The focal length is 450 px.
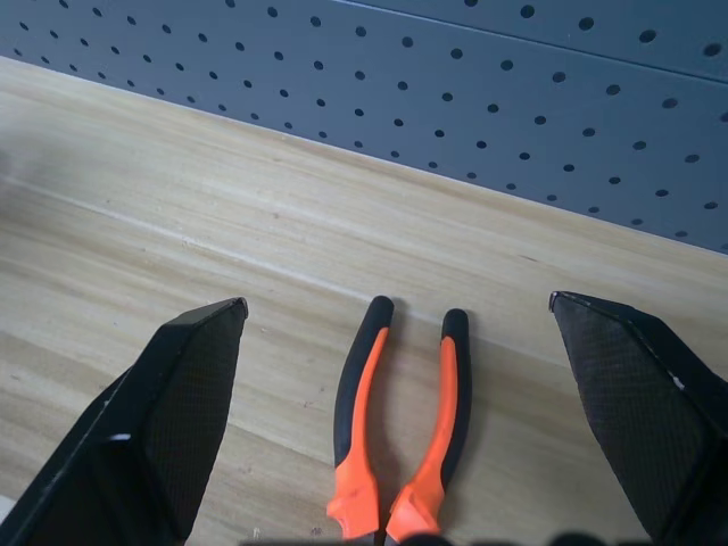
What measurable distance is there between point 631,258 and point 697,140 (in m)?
0.069

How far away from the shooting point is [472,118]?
0.781 feet

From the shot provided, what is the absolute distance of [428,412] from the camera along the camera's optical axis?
0.658 feet

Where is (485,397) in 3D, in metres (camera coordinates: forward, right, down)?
(0.205, 0.058, 0.058)

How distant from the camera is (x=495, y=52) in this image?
0.205 metres

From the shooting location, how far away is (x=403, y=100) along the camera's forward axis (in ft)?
0.799

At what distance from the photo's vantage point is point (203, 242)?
24.3 centimetres

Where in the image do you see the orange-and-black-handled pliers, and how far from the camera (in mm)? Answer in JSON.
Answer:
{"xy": [356, 466], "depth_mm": 173}

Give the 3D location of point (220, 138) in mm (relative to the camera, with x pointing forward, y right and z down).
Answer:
(287, -89, -86)

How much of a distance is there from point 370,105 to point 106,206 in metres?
0.161

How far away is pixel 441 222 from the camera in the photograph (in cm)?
25.9

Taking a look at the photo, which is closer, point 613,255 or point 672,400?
point 672,400

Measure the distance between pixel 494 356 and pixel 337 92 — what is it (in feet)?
0.547

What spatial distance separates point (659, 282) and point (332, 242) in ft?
0.588

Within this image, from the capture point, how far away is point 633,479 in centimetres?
7.4

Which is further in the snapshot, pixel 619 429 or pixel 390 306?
pixel 390 306

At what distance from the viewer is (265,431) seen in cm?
19.3

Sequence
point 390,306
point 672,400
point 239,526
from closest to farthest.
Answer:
point 672,400
point 239,526
point 390,306
